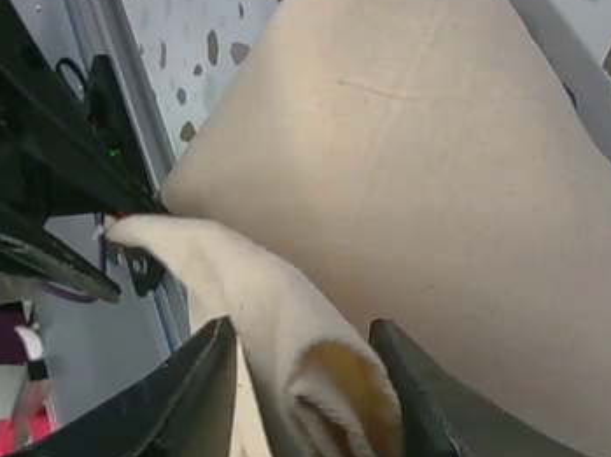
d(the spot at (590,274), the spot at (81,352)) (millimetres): 687
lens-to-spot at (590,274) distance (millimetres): 153
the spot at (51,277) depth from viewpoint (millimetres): 256
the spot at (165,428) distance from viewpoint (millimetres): 86
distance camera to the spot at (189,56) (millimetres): 446
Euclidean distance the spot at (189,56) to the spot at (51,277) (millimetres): 230
